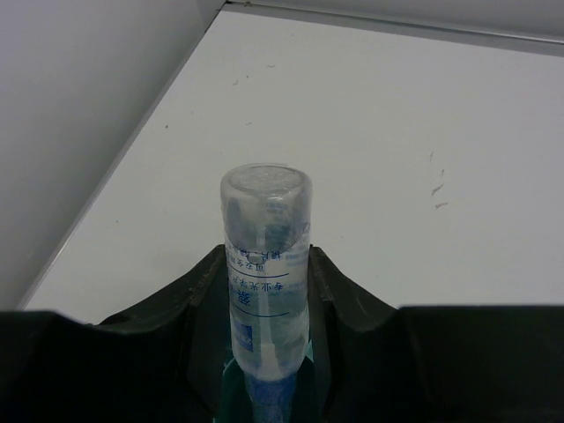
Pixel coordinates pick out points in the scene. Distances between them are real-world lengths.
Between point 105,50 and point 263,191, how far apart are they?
1.466 feet

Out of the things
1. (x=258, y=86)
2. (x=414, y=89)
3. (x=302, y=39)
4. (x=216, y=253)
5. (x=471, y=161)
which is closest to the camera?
(x=216, y=253)

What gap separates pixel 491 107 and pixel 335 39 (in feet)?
0.708

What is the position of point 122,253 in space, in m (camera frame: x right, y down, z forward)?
(-0.169, 0.043, 0.357)

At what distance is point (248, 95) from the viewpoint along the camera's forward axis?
0.436 m

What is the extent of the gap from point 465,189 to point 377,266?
0.121 metres

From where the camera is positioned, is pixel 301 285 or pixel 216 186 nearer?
pixel 301 285

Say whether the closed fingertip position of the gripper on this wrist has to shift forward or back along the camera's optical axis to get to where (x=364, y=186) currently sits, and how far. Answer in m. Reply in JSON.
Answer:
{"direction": "forward", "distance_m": 0.209}

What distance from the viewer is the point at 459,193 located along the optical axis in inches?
13.44

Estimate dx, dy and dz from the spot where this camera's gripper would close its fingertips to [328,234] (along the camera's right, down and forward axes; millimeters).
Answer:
(49, 4, 190)

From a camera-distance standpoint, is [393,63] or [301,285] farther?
[393,63]

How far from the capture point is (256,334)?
137mm

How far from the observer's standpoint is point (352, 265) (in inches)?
12.68

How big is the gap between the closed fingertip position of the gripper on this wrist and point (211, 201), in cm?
23.7

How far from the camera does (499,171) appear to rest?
346 millimetres

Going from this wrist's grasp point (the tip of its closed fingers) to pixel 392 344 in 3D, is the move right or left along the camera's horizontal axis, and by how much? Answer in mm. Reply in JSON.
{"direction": "right", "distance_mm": 20}

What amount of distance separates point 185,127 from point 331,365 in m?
0.400

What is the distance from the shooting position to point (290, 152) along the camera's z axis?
388 mm

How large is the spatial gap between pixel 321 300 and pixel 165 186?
33.7cm

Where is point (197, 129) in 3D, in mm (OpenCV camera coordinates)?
(-107, -101, 421)

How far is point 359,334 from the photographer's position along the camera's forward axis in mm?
46

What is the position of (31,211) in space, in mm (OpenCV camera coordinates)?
(-311, -1, 419)

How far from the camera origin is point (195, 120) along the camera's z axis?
0.428 meters

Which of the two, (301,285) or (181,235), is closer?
(301,285)

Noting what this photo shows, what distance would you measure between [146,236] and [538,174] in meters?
0.403

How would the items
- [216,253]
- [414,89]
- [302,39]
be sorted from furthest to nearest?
1. [302,39]
2. [414,89]
3. [216,253]

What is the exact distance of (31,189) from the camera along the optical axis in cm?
41.2
